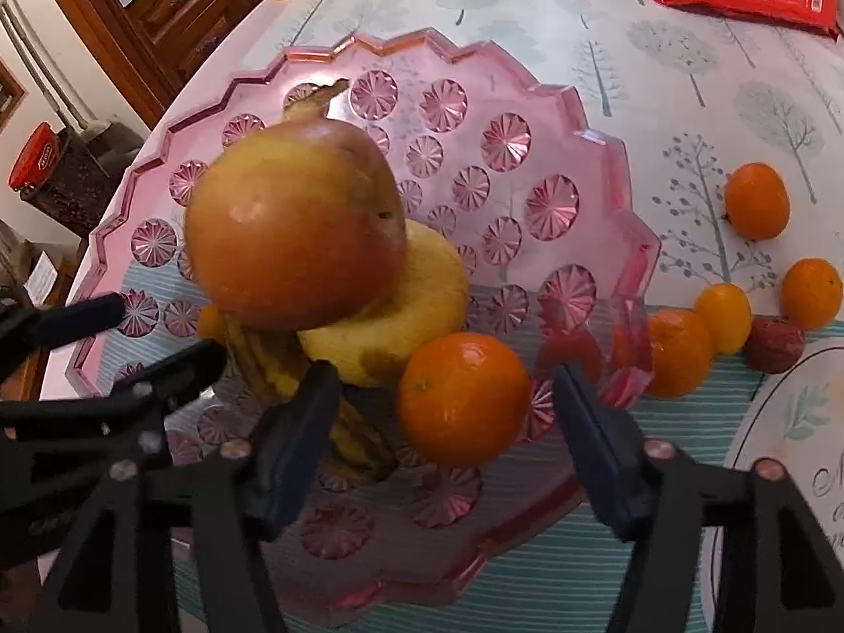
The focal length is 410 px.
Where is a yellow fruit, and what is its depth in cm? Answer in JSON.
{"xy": [721, 305], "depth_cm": 15.7}
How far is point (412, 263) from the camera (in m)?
0.14
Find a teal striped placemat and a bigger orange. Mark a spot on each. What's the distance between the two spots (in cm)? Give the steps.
Teal striped placemat: at (543, 586), depth ≈ 13.6 cm
Bigger orange: at (464, 386), depth ≈ 11.7 cm
Offset in the image plane ≈ 11.4 cm
Depth offset = 13.6 − 11.7 = 1.9 cm
Total distance = √(offset in the image plane² + depth offset²) = √(11.4² + 1.9²) = 11.6 cm
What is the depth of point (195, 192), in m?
0.10
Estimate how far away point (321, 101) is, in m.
0.13
